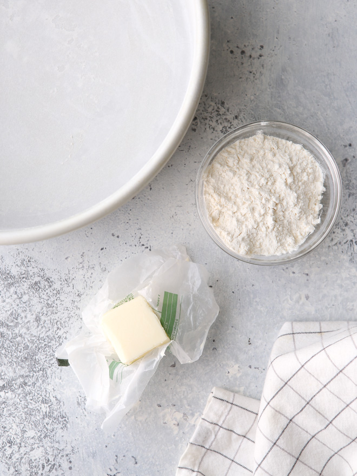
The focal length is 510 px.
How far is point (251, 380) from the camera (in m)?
0.335
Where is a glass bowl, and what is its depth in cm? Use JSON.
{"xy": [326, 197], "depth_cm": 33.0}
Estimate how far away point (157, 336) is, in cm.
31.3
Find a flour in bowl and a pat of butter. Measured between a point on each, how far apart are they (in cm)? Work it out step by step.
Flour in bowl: at (264, 195), depth: about 31.0 cm
Pat of butter: at (133, 329), depth: about 31.2 cm
Difference across the image: about 11.4 cm
Depth difference = 31.2 - 31.0 = 0.2 cm
Total distance = sqrt(difference across the image^2 + depth difference^2) = sqrt(11.4^2 + 0.2^2) = 11.4 cm
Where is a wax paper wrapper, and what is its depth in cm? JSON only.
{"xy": [174, 316], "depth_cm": 32.9}
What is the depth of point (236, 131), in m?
0.319
